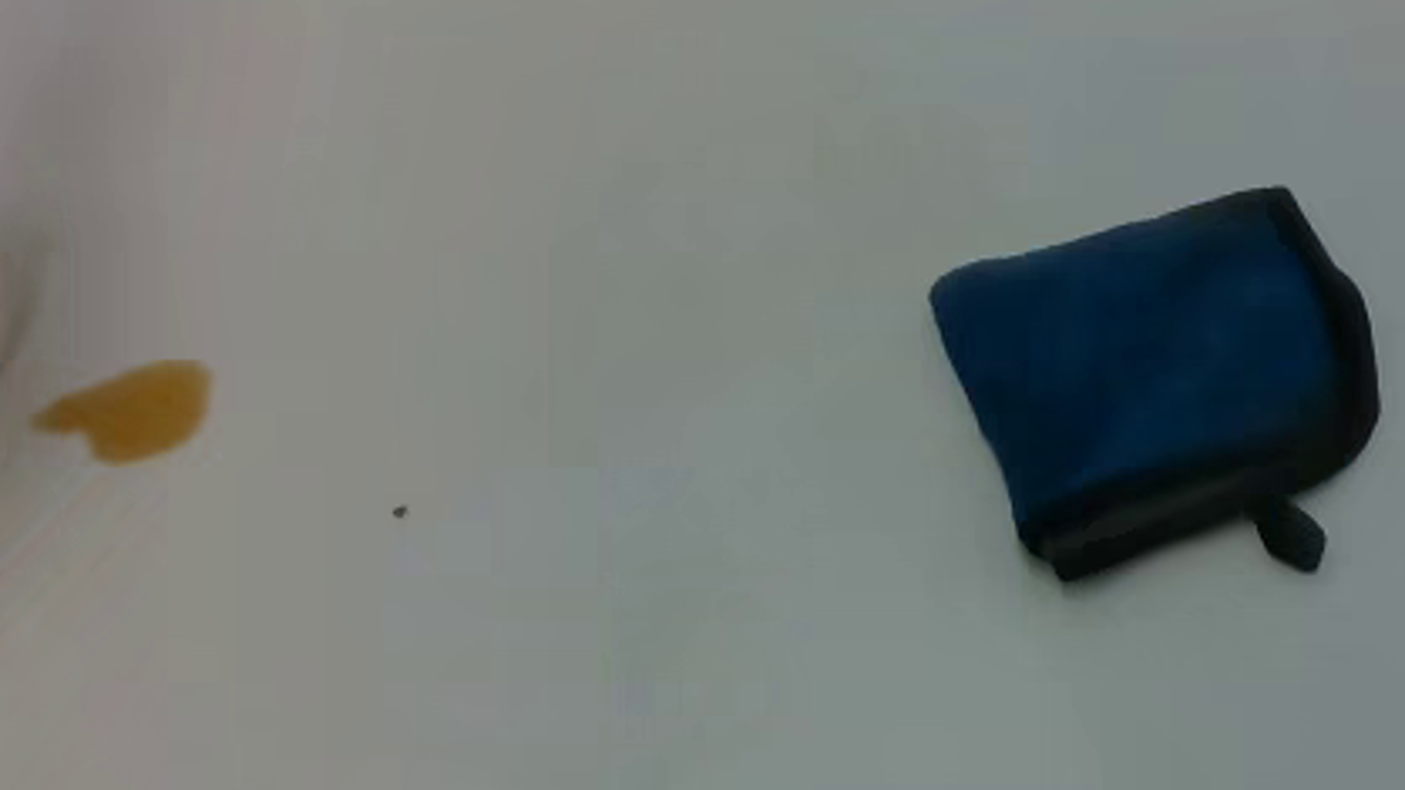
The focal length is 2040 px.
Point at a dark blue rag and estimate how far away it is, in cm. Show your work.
Position in the image: (1168, 374)
Opposite edges: (996, 454), (1373, 356)
Size in the image = √((1373 - 996)² + (454 - 356)²) = 390 px
Actual size ≈ 11.2 cm
Depth = focal length × actual size / size in the image = 2040 × 11.2 / 390 = 58.6 cm
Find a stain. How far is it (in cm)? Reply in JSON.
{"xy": [142, 411], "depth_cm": 60.5}
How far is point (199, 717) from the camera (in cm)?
54.9
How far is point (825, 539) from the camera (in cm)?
56.9
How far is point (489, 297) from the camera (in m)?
0.622
